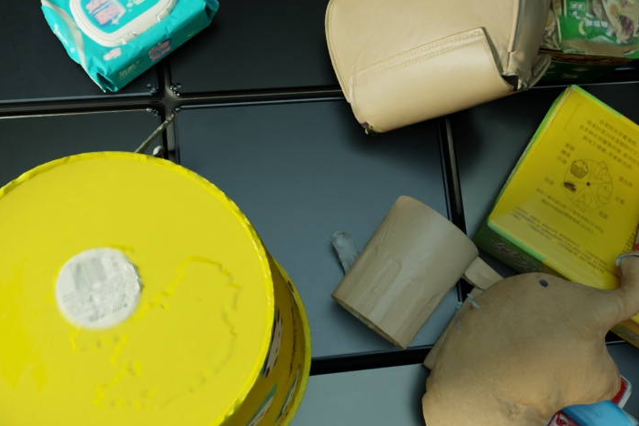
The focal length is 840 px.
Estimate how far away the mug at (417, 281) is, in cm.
71.1
